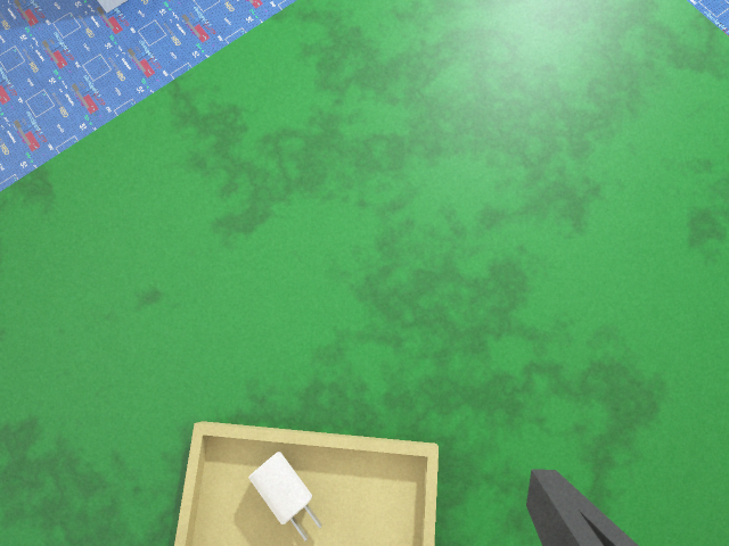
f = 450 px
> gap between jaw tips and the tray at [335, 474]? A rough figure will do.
28 centimeters.
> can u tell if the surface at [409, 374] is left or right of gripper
Right.
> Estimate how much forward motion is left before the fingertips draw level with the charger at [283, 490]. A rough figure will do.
19 centimeters.
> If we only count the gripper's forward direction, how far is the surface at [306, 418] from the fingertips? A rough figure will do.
24 centimeters.
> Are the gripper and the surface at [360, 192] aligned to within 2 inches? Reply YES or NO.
YES.
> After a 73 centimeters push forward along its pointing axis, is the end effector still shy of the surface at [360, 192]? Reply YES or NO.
NO.
